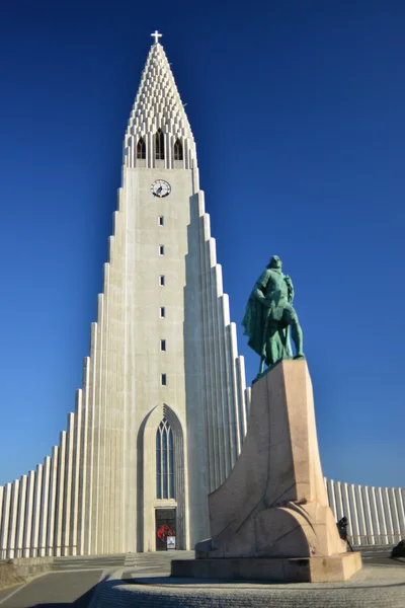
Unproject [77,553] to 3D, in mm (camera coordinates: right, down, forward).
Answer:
(-5599, 11175, 24453)

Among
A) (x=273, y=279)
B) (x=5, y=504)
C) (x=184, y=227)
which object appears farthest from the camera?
(x=184, y=227)

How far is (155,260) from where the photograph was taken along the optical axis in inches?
1230

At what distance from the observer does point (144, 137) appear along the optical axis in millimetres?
34594

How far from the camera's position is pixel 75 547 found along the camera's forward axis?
24.6 m

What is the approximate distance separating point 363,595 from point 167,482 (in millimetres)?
22629

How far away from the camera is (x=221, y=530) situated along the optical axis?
31.3 ft

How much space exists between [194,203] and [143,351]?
9.78m

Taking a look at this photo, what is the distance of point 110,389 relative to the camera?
2764cm

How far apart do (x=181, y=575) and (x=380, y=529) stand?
72.4 ft

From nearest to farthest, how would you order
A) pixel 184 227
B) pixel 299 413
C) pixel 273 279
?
pixel 299 413
pixel 273 279
pixel 184 227

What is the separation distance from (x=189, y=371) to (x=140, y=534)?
329 inches

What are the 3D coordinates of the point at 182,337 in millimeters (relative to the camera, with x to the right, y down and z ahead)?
(-1077, 1851, 29797)

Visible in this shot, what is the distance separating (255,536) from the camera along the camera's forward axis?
341 inches

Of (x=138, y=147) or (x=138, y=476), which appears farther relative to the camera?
(x=138, y=147)

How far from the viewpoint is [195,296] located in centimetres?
3080

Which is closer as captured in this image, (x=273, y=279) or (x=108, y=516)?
(x=273, y=279)

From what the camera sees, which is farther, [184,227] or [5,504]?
[184,227]

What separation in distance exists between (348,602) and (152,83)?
3701 centimetres

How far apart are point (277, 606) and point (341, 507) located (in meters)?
23.6

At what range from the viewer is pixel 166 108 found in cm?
3625

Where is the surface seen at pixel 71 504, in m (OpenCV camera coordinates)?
(-6.08, 9.27, 25.31)

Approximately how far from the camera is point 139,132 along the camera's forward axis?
34.8 metres
